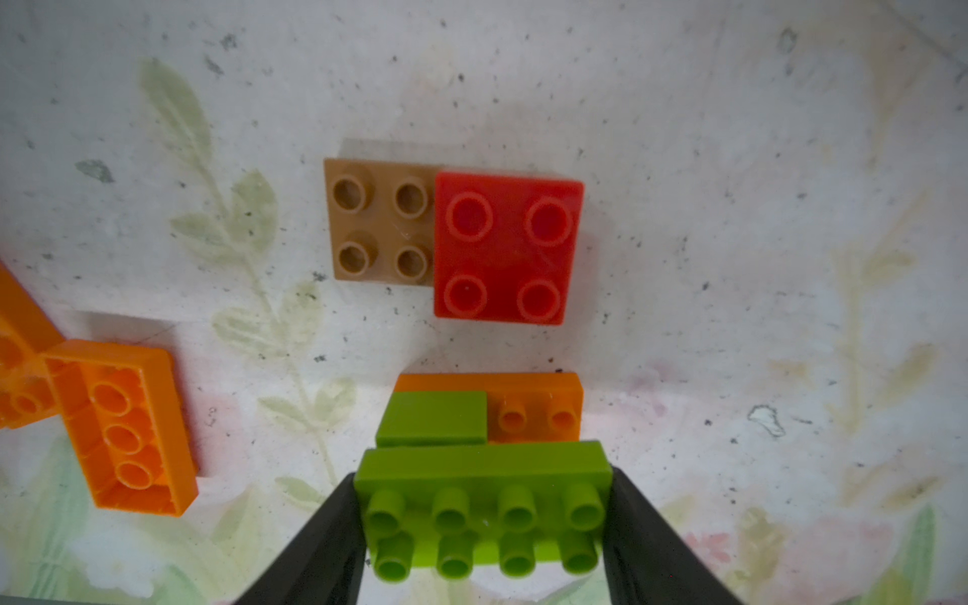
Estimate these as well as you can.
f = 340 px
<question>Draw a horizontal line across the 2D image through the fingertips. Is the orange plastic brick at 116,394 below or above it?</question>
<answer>In the 2D image, the orange plastic brick at 116,394 is above the fingertips.</answer>
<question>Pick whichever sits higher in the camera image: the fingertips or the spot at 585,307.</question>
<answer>The spot at 585,307 is higher in the camera image.</answer>
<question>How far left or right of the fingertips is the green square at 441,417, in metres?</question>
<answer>Close to 0.012m to the left.</answer>
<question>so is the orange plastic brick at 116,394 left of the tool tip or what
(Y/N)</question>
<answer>Y</answer>
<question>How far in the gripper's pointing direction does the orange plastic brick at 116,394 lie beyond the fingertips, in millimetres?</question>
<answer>Roughly 24mm.</answer>
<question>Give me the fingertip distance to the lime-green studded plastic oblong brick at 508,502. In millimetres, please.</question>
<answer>My estimate: 17mm.</answer>
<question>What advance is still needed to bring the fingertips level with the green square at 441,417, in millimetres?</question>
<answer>Looks like 13mm.</answer>
